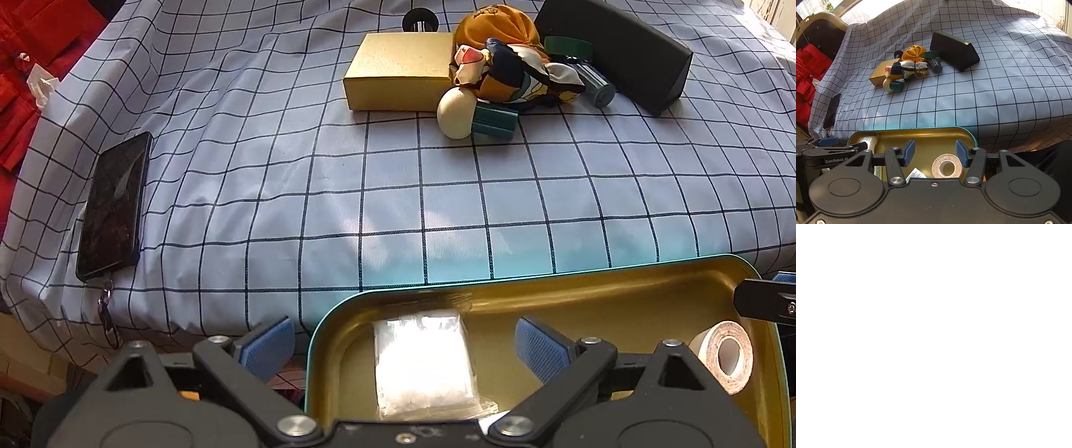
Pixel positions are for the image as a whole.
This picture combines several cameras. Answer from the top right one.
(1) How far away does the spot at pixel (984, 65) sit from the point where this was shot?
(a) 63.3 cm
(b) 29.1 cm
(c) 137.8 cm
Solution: b
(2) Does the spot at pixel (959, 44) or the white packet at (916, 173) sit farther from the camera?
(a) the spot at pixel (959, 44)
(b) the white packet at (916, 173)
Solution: a
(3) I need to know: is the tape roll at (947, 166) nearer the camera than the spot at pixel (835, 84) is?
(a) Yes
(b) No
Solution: a
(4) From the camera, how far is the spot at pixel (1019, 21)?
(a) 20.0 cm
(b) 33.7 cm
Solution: b
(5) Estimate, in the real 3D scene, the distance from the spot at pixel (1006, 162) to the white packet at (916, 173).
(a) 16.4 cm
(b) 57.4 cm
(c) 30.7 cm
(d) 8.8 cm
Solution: a
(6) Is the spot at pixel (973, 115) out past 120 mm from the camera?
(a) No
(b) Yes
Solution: b
